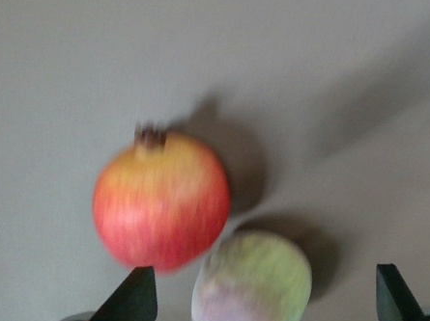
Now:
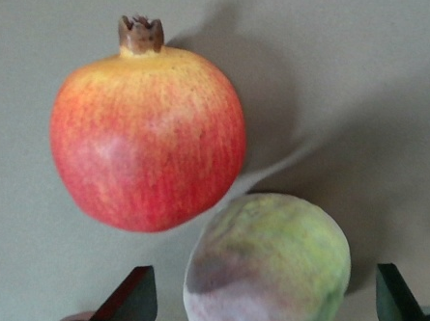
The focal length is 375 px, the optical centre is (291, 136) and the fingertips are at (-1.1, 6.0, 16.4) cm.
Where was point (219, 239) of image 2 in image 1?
[215, 273]
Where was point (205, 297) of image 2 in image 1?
[207, 315]
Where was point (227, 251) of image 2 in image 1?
[220, 282]
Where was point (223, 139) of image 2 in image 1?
[213, 206]
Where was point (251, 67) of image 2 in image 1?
[231, 142]
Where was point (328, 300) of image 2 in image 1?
[292, 311]
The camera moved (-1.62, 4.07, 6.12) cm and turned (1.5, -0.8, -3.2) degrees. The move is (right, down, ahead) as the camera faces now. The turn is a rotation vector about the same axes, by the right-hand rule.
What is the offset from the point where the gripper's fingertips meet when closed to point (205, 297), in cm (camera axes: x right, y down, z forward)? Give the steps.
Match in image 1: (207, 315)
Lens distortion: small
With the camera's turn undone = (207, 315) rotated by (-1.5, 0.8, 3.2) degrees = (201, 322)
Parallax in y = 322 - 297 = 25 px
Pixels from centre = 322 - 136 = 186 px
Depth = (focal length * move down - pixels from centre * move ahead) / parallax = (375 * 4.07 - 186 * 6.12) / 25 = (1526.25 - 1138.32) / 25 = 387.93 / 25 = 15.5 cm
Right of the camera = (x - centre x) * depth / focal length = (205 - 291) * 15.5 / 375 = -3.6 cm
Down from the camera = (y - centre y) * depth / focal length = (297 - 136) * 15.5 / 375 = 6.7 cm
From the fingertips = (right, down, depth) - fingertips = (-3.6, 6.7, 15.5) - (-1.1, 6.0, 16.4) = (-2.5, 0.7, -0.9) cm
Is that point where the fingertips would close? maybe
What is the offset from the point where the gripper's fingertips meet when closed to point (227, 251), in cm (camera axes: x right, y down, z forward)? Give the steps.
Match in image 1: (220, 282)
Lens distortion: small
With the camera's turn undone = (220, 282) rotated by (-1.5, 0.8, 3.2) degrees = (216, 289)
Parallax in y = 289 - 251 = 38 px
Pixels from centre = 289 - 136 = 153 px
Depth = (focal length * move down - pixels from centre * move ahead) / parallax = (375 * 4.07 - 153 * 6.12) / 38 = (1526.25 - 936.36) / 38 = 589.89 / 38 = 15.5 cm
Right of the camera = (x - centre x) * depth / focal length = (227 - 291) * 15.5 / 375 = -2.6 cm
Down from the camera = (y - centre y) * depth / focal length = (251 - 136) * 15.5 / 375 = 4.8 cm
From the fingertips = (right, down, depth) - fingertips = (-2.6, 4.8, 15.5) - (-1.1, 6.0, 16.4) = (-1.5, -1.2, -0.9) cm
Is that point where the fingertips would close? maybe
